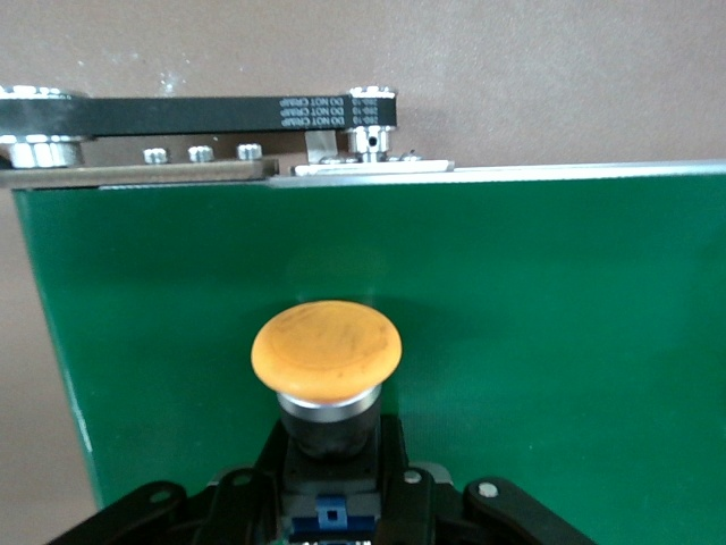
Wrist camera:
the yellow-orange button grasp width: 4 centimeters
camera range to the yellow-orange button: 12 centimeters
